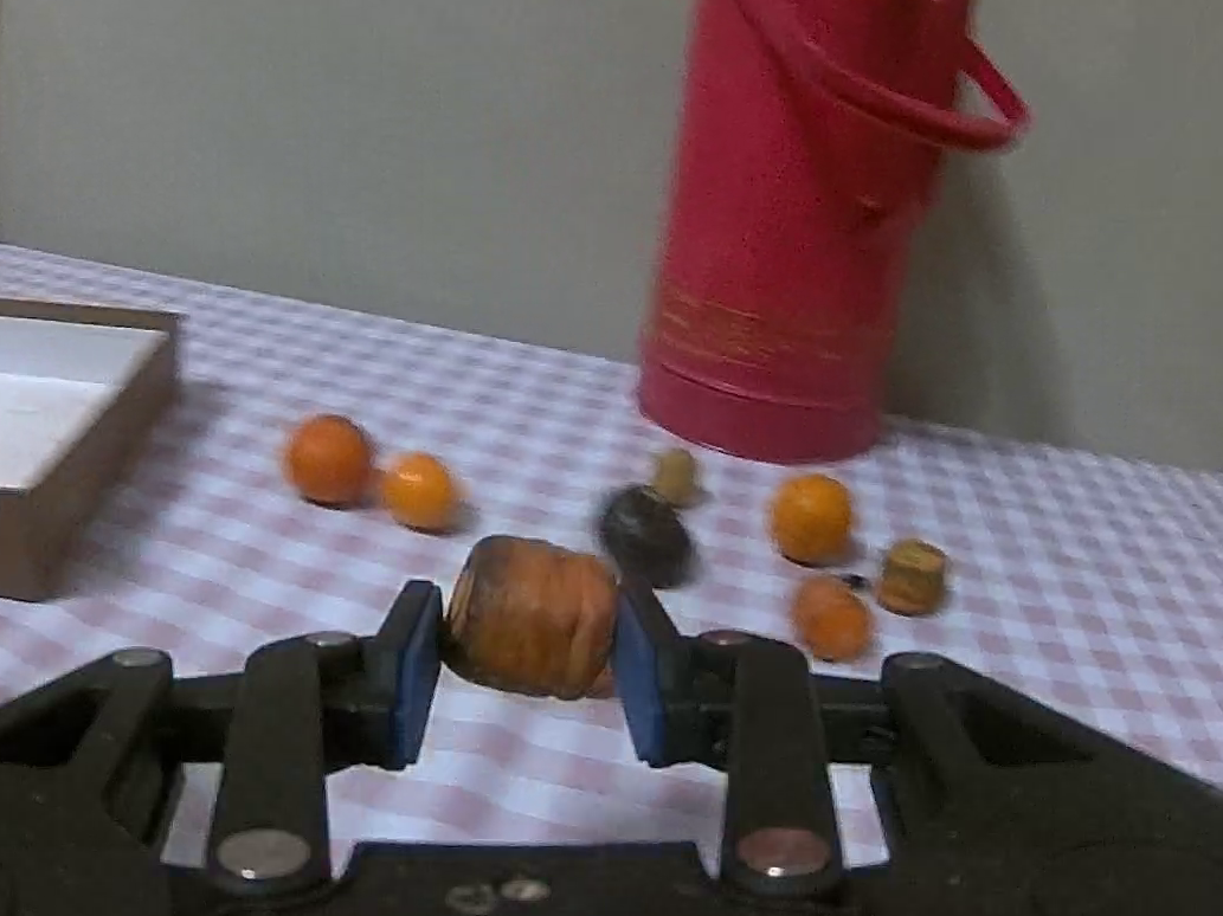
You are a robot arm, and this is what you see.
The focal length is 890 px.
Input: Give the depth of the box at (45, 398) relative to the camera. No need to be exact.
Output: ~0.43 metres
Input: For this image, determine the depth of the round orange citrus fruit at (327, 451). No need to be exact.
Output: ~0.37 metres
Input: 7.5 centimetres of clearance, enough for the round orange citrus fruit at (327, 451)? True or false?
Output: True
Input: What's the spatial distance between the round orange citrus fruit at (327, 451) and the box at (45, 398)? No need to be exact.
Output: ~0.19 metres
